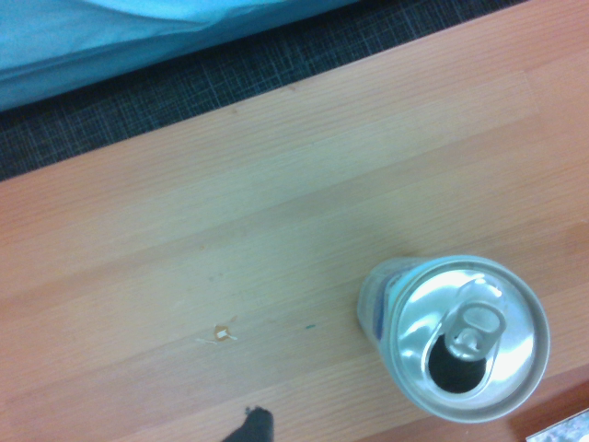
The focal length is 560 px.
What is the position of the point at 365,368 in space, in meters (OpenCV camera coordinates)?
(0.040, 0.088, 0.320)

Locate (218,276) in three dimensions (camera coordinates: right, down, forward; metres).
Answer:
(-0.045, 0.036, 0.326)

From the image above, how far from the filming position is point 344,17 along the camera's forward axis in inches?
31.03

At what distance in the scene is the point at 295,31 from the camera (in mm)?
787

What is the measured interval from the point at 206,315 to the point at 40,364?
0.10m

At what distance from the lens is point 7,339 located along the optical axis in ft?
1.07

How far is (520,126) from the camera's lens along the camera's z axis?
0.33 meters

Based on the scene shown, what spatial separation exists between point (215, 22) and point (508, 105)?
284 millimetres

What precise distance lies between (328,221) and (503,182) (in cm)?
10.4

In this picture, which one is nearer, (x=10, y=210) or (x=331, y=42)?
(x=10, y=210)

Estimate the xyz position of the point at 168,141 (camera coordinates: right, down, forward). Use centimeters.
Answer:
(-7.5, -4.4, 33.3)

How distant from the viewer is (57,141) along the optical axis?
2.572ft

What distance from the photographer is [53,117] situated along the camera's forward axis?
786mm

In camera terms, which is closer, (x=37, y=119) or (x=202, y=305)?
(x=202, y=305)

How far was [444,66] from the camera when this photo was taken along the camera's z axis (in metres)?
0.33

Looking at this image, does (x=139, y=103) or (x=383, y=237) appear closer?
(x=383, y=237)

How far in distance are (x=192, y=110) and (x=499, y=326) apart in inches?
25.92

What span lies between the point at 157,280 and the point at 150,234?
0.090 ft

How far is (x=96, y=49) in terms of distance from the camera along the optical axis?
0.53 m

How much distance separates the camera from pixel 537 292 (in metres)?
0.32

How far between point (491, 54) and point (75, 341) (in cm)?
29.5
